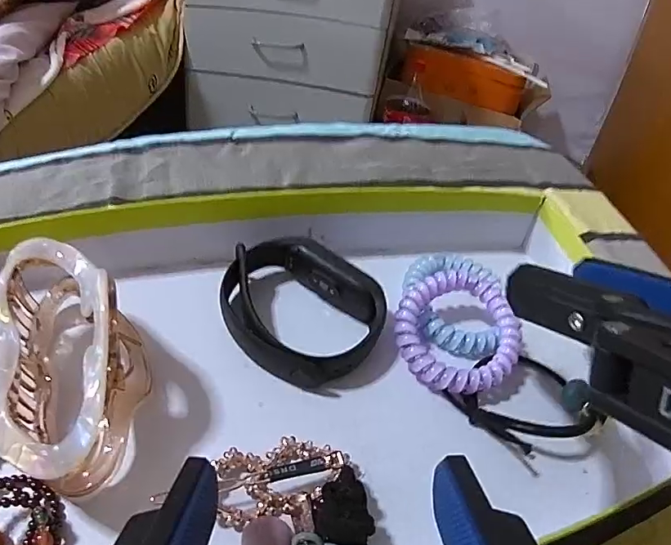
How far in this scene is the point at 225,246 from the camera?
0.208 meters

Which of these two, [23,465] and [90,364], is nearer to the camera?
[23,465]

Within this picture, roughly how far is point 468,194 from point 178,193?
144mm

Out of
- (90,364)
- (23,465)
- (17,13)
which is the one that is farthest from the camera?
(17,13)

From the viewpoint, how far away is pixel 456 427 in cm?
17.1

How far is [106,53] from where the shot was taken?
72.6cm

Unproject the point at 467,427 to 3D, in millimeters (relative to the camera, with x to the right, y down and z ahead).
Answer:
(48, 55, 171)

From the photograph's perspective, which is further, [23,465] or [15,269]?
[15,269]

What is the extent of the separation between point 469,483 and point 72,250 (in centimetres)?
14.5

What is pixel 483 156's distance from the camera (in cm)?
32.6

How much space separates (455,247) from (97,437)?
0.599 feet

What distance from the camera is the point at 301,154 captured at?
0.290m

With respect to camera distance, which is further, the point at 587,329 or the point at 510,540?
the point at 587,329

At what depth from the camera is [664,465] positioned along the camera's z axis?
0.170 metres

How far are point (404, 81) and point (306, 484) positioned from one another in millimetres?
1050

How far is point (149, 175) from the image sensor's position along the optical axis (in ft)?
0.841

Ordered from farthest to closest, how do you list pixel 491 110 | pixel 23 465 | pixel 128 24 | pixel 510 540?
pixel 491 110 → pixel 128 24 → pixel 23 465 → pixel 510 540

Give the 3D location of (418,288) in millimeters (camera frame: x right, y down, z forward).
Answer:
(35, 7, 208)

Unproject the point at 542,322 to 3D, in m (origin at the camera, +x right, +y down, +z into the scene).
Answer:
(0.066, 0.015, 0.151)

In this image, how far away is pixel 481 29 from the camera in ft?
3.614

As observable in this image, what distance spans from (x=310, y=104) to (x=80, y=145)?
0.441m

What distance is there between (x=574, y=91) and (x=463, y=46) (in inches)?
14.83

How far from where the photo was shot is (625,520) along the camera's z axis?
15.1cm
